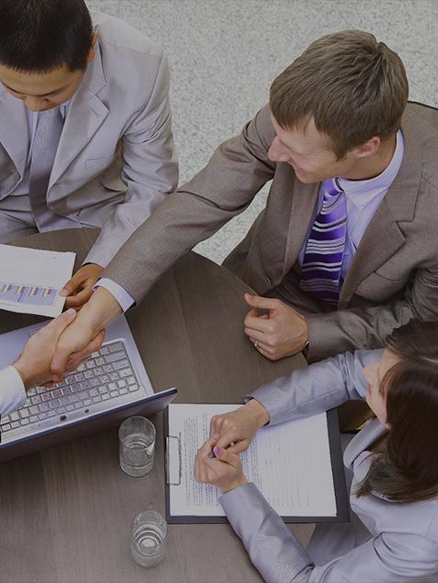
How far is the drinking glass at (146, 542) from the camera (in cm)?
146.9
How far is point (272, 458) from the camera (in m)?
1.566
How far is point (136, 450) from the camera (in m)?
1.565
